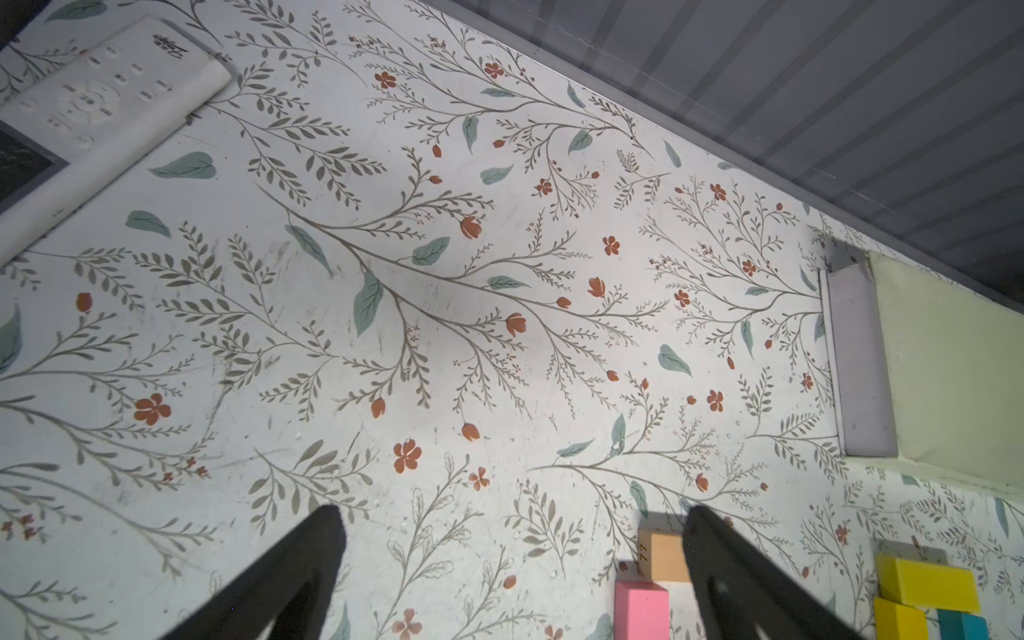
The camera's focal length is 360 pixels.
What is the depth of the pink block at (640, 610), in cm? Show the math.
True size ≈ 3.2 cm
Edge pixels: (615, 610), (669, 610)
Size in pixels = 669 - 615 = 54 px
Distance from the camera = focal length · true size / size in pixels = 360 · 3.2 / 54 = 21.3 cm
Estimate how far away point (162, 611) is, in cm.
16.3
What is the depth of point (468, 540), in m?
0.21
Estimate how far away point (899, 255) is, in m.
0.42
